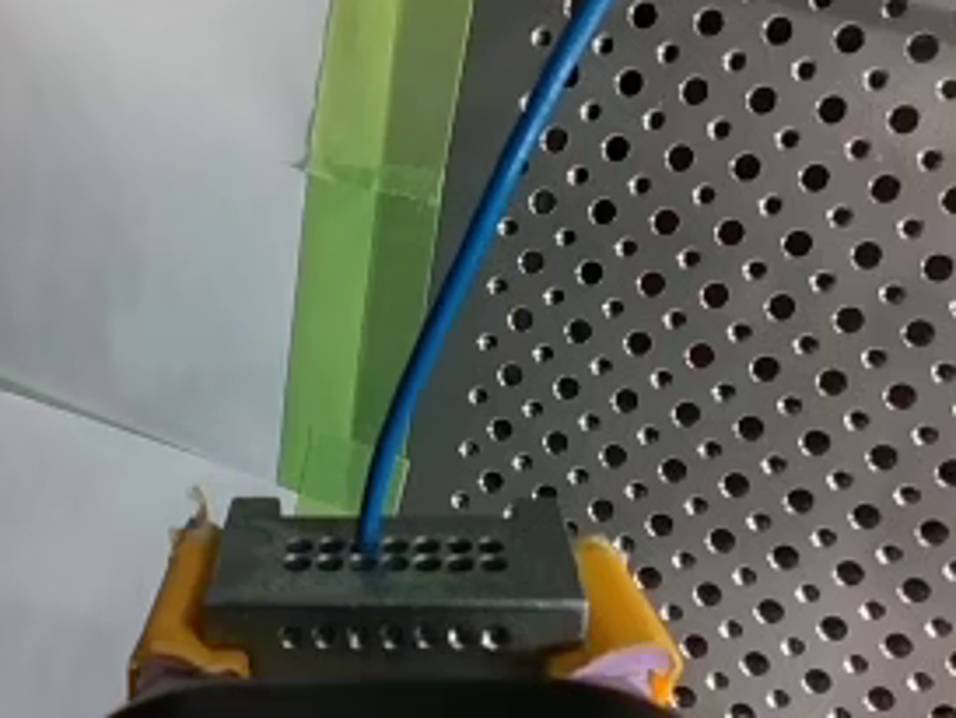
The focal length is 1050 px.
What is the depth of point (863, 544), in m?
0.34
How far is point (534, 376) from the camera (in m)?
0.36
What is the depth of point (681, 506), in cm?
35.8
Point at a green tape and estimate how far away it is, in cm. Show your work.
Location: (404, 8)
Edges: (304, 225), (433, 245)
Apparent size = sqrt((433 - 304)^2 + (245 - 225)^2) = 131 px
Real size ≈ 4.8 cm
Depth = focal length * real size / apparent size = 1050 * 4.8 / 131 = 38.5 cm
